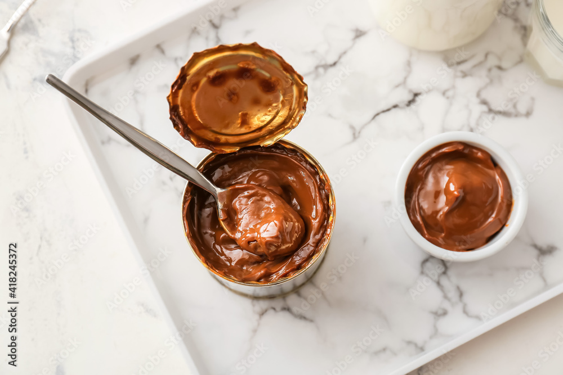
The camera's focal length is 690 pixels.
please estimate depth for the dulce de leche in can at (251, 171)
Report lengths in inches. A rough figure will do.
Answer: 14
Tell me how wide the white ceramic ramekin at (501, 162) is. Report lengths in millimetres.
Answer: 68
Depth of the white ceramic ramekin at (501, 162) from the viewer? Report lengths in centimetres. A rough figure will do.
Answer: 35
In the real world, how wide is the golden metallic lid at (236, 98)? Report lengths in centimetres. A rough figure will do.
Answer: 7
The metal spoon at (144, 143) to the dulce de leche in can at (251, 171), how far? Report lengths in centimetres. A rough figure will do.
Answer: 6
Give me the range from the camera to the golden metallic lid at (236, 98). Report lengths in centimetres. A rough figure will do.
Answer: 35
